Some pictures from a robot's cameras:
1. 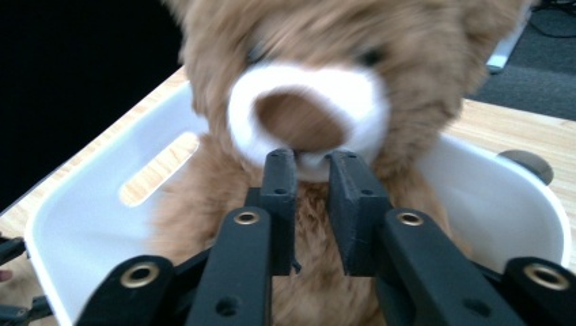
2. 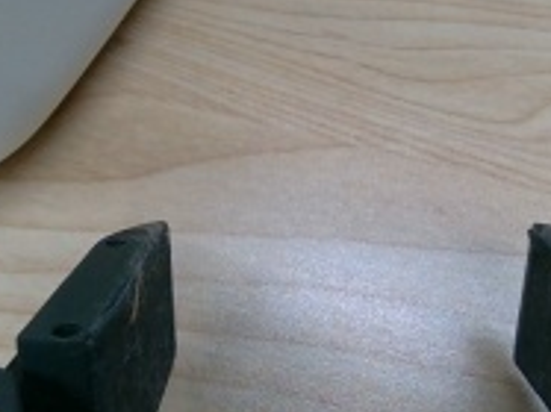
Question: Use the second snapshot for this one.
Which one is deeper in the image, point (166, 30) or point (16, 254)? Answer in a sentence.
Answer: Of point (16, 254) and point (166, 30), the more distant from the viewpoint is point (166, 30).

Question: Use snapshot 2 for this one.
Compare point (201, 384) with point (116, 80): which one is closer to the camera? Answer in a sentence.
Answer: In the comparison between point (201, 384) and point (116, 80), the closer to the camera is point (201, 384).

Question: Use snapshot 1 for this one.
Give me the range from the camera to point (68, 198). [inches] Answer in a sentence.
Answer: The photo places point (68, 198) at a depth of 7.8 inches.

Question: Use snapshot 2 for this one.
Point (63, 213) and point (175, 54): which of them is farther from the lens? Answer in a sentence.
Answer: Ranking point (63, 213) and point (175, 54) by depth, the farther comes out as point (175, 54).

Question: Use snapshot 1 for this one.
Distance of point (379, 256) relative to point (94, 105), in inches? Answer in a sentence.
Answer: A string stretched from point (94, 105) to point (379, 256) would measure 48.5 inches.

